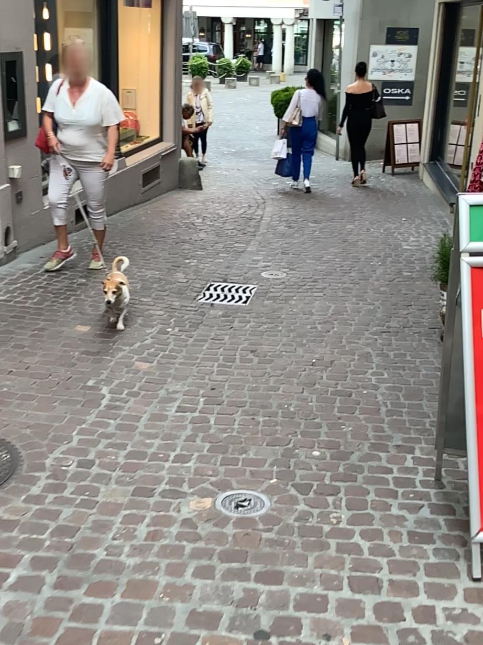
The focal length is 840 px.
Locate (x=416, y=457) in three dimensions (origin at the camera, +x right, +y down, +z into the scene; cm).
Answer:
(72, 56, 347)

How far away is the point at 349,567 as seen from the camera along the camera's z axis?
2673 millimetres

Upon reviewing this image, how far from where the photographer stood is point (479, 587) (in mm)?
2548

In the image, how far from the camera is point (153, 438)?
3.64 metres

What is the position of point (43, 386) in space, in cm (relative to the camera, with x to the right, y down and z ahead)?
(-98, 32, 413)

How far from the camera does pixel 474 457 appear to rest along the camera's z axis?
264 centimetres

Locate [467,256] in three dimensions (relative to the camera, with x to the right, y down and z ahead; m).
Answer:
(0.72, -0.21, 2.66)

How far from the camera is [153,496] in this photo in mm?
3131

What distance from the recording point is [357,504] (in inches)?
121

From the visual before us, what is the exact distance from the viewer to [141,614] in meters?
2.44

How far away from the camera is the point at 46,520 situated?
2940 mm

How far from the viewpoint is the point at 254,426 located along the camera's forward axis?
3.79 meters
